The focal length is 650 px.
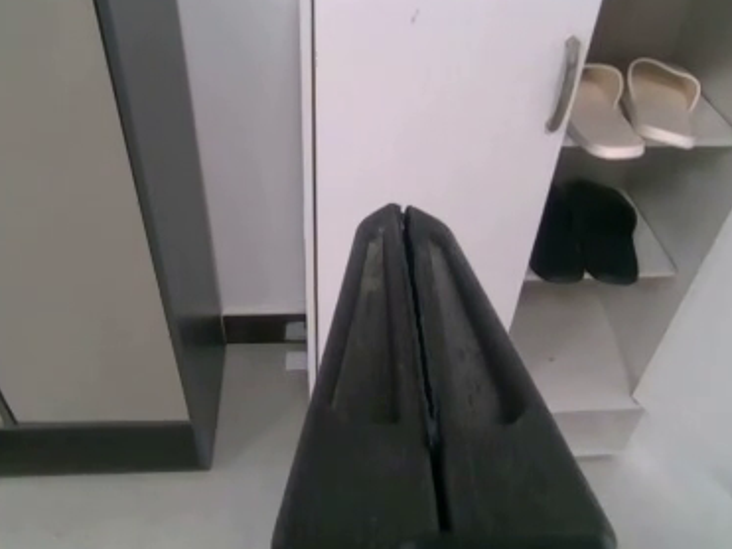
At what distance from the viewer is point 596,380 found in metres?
1.186

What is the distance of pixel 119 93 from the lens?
661 mm

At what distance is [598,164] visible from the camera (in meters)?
1.147

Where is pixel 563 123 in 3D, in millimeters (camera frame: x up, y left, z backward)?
(170, -221, -737)

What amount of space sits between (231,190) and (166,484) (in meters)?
0.546

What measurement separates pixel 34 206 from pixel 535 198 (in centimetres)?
60.0

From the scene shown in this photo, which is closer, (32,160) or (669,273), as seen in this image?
(32,160)

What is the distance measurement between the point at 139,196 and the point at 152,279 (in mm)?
136

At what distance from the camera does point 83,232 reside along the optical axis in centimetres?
78.5

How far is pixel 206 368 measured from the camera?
1.167 meters

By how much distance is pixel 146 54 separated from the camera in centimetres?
74.3

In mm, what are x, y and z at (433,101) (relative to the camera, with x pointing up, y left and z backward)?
(186, -71, -701)

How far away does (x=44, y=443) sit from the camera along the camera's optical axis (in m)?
1.129

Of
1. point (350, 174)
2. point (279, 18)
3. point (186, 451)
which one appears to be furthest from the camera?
point (186, 451)

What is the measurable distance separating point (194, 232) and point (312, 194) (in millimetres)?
345

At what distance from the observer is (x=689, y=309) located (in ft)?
3.259

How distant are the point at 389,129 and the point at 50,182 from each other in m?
0.390

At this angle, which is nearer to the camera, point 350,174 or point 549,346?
point 350,174

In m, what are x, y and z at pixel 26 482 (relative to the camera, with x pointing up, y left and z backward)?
(-0.377, 0.615, -1.174)

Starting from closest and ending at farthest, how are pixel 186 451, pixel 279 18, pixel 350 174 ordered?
pixel 350 174 → pixel 279 18 → pixel 186 451

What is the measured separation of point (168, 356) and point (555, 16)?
2.248ft

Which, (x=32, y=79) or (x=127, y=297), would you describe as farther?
(x=127, y=297)

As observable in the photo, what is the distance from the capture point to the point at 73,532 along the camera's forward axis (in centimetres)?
112.4
